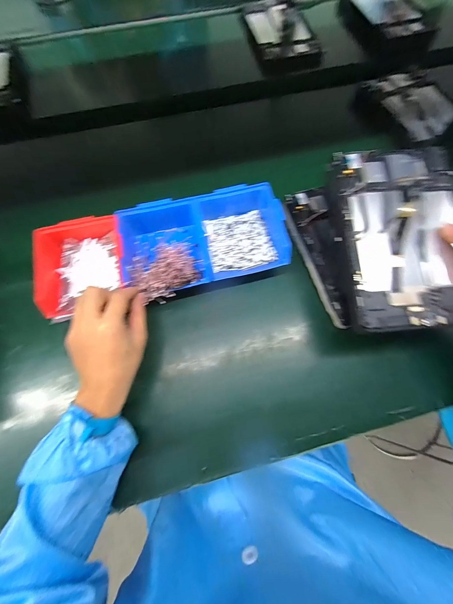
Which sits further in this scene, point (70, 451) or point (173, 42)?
point (173, 42)

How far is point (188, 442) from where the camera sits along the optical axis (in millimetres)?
352

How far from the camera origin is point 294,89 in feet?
2.222

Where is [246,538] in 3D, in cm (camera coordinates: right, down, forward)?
(2.6, 31.2, 32.4)

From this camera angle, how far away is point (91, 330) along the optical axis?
0.276 m

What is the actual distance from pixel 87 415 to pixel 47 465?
0.063 metres

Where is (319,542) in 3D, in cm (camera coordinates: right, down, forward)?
(11.4, 29.5, 30.2)

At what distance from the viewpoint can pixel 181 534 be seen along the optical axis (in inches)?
12.65

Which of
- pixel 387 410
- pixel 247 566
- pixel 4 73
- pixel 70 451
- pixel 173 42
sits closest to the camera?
pixel 70 451

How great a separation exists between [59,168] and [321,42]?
2.416 feet

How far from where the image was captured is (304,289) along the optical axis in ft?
1.326

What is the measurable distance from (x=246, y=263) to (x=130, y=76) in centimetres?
93.1

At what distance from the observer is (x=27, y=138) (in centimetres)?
58.3

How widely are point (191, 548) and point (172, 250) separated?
40.7 centimetres

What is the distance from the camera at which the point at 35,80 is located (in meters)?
0.630

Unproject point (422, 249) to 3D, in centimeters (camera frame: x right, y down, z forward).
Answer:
(25.0, -6.7, 31.4)

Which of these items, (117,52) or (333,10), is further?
(117,52)

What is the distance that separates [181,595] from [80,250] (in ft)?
1.480

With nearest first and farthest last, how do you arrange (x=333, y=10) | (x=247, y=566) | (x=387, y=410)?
(x=247, y=566), (x=387, y=410), (x=333, y=10)

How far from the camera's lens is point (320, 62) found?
618 mm

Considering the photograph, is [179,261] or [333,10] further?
[333,10]

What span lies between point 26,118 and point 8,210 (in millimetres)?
215

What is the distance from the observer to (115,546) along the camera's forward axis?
0.816 metres
